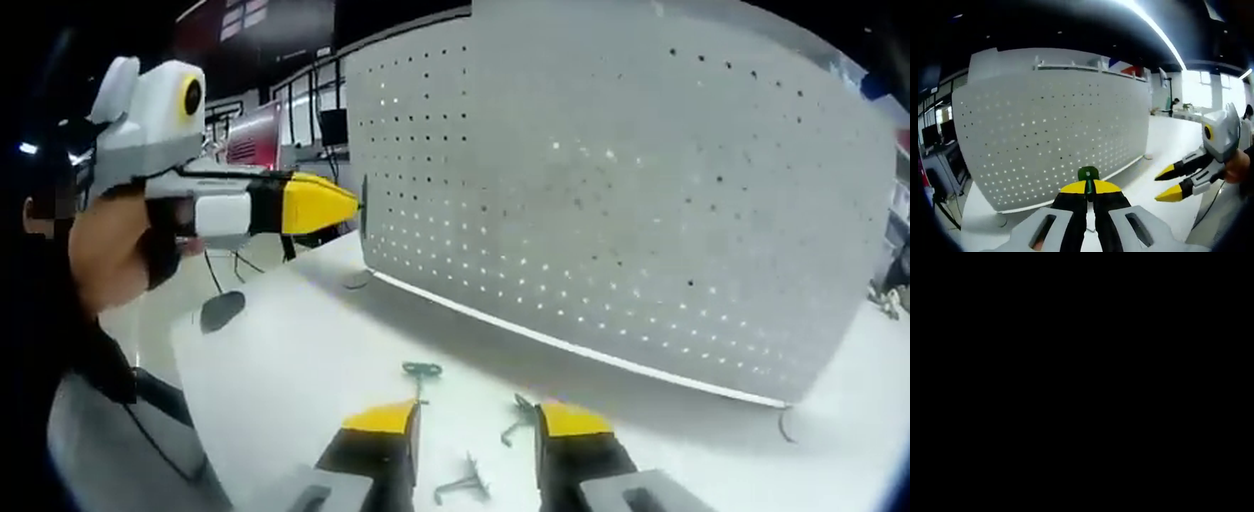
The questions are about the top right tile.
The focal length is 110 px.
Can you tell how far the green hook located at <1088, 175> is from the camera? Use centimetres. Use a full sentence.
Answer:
The camera is separated from the green hook located at <1088, 175> by 11.5 cm.
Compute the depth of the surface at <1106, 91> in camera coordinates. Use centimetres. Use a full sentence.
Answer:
By my estimate, the surface at <1106, 91> is 32.0 cm from the camera.
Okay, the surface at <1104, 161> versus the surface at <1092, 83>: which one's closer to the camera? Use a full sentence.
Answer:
Between the surface at <1104, 161> and the surface at <1092, 83>, the lens is nearest to the surface at <1092, 83>.
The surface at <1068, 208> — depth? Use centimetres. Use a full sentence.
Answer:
Measured from the camera, the surface at <1068, 208> is 5.9 cm away.
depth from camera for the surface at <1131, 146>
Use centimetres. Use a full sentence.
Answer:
Looking through the camera, the surface at <1131, 146> is about 44.9 cm away.
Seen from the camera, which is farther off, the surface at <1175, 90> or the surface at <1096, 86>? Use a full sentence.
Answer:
Given the surface at <1175, 90> and the surface at <1096, 86>, the farther one from the lens is the surface at <1175, 90>.
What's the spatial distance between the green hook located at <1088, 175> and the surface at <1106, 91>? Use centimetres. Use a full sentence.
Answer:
The 3D distance between the green hook located at <1088, 175> and the surface at <1106, 91> comes to 26.6 cm.
